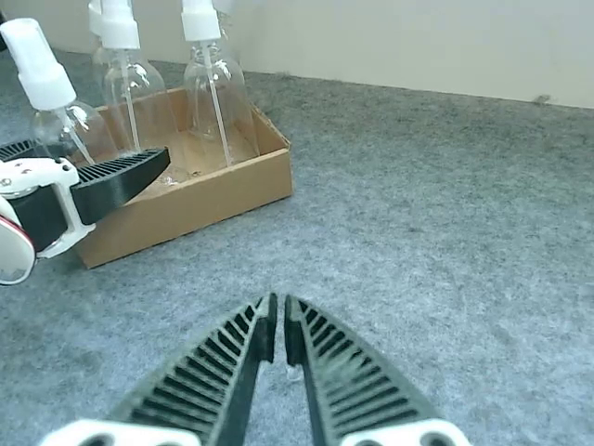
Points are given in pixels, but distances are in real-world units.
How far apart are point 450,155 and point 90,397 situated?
297 millimetres

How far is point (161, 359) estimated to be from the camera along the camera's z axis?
0.224 meters

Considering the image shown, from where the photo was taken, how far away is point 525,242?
0.872 ft

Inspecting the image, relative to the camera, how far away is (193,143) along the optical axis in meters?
0.380

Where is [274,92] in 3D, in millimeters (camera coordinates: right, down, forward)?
(-36, -141, 451)

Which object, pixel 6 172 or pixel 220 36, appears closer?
pixel 6 172

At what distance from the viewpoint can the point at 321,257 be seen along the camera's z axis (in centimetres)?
26.9

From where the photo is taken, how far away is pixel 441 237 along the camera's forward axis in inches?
10.81

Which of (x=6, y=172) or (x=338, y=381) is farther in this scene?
(x=6, y=172)

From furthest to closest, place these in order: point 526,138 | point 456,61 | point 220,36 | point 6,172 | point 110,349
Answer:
point 456,61 > point 526,138 > point 220,36 > point 110,349 > point 6,172

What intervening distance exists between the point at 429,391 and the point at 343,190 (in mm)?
160

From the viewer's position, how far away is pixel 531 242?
0.873 feet

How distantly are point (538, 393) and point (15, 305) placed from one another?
29.6 centimetres

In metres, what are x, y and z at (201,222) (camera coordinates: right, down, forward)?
(-0.074, -0.001, 0.293)

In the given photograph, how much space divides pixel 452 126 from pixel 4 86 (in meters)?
0.534

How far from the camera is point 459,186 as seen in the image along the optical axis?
311 mm

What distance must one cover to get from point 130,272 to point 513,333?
23.0 cm

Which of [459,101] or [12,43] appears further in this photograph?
[459,101]

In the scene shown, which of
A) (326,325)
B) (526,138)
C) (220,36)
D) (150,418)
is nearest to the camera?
(150,418)

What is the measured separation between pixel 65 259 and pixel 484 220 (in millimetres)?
285

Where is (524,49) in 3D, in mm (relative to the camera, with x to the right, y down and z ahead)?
(192, -153, 370)

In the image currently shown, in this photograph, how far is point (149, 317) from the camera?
244 millimetres

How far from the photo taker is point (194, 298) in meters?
0.252
